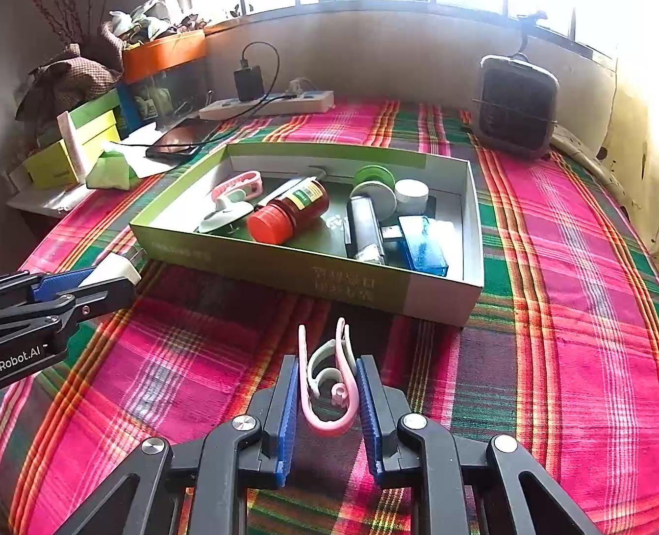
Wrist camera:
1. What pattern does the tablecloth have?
Multicoloured plaid
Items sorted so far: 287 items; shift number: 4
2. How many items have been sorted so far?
287 items
3. How far from point (215, 95) is the red-capped bottle at pixel (288, 210)?
Around 67.1 centimeters.
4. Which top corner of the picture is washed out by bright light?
The top right
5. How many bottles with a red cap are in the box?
One
6. The red-capped bottle at pixel (288, 210) is how far from the camera?
Around 19.9 centimeters.
7. What's the depth of point (323, 303) in this frame?
Around 17.8 centimeters.
